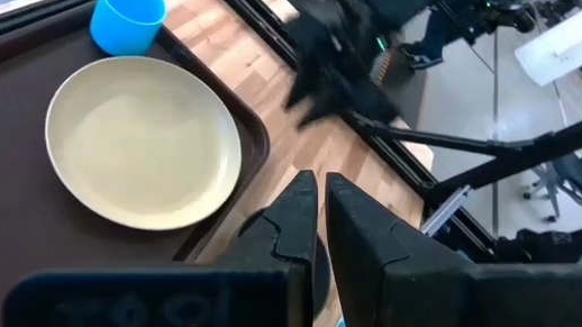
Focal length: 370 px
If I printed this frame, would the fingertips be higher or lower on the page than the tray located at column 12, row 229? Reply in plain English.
In the frame, the fingertips appear higher than the tray located at column 12, row 229.
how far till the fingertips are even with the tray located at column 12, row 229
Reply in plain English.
The forward offset of the tray located at column 12, row 229 from the gripper's fingertips along the tool axis is 21.4 centimeters.
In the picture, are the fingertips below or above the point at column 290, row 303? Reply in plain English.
The fingertips appear above the point at column 290, row 303 in the picture.
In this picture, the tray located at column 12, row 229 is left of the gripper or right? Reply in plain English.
Compared with the jaws, the tray located at column 12, row 229 is off to the left.
